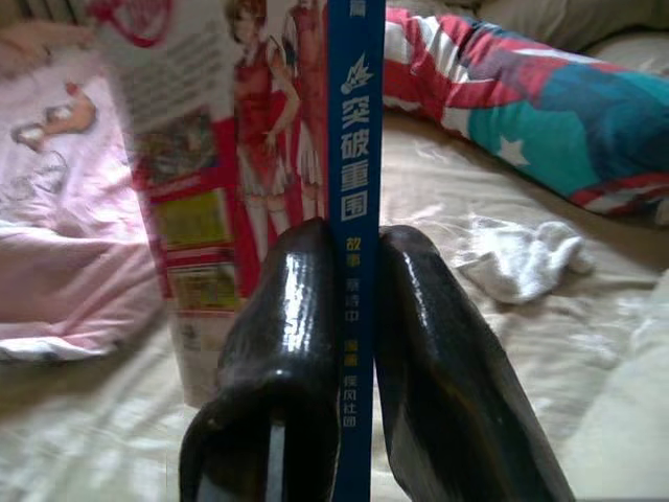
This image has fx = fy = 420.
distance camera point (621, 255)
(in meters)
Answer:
0.609 m
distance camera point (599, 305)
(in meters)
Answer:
0.550 m
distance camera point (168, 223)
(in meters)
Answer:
0.158 m
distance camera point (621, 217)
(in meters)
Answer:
0.652 m
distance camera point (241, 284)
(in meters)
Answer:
0.161 m
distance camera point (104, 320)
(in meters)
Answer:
0.463 m
